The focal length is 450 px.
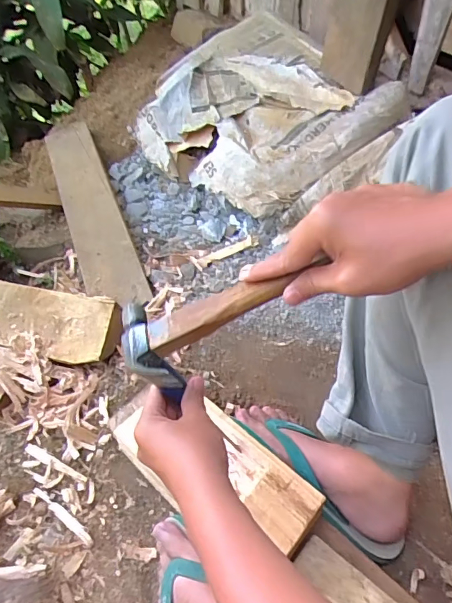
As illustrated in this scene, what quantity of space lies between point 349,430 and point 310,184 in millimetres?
534

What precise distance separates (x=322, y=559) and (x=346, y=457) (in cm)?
11.7

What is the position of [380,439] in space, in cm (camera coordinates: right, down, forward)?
(17.1, 15.3, 49.6)

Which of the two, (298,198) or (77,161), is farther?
(77,161)

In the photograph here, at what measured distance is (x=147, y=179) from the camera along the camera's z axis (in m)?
1.149

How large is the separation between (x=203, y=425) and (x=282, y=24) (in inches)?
44.05

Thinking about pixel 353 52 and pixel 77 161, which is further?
pixel 77 161

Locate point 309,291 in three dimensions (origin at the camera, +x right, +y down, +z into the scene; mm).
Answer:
(65, -8, 350)

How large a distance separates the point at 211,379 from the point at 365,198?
483mm

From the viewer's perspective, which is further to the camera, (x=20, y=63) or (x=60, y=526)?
(x=20, y=63)

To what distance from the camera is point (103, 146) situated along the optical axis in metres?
1.191

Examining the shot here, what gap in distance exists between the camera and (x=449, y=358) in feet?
1.251

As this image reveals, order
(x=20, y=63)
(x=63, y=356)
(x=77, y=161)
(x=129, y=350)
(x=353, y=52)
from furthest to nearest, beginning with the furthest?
(x=20, y=63) > (x=77, y=161) > (x=353, y=52) > (x=63, y=356) > (x=129, y=350)

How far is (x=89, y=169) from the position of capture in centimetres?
108.1

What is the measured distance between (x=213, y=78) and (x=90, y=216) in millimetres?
450

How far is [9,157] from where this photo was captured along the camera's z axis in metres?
1.773

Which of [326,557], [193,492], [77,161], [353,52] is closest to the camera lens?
[193,492]

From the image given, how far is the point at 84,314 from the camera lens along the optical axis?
0.769 m

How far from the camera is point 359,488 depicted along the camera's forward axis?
1.764 feet

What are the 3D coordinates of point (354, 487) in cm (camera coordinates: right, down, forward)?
(15.5, 22.4, 53.9)

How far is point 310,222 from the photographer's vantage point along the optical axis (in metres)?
0.318

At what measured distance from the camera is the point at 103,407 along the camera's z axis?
2.365 feet

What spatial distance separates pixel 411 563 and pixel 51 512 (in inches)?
18.96
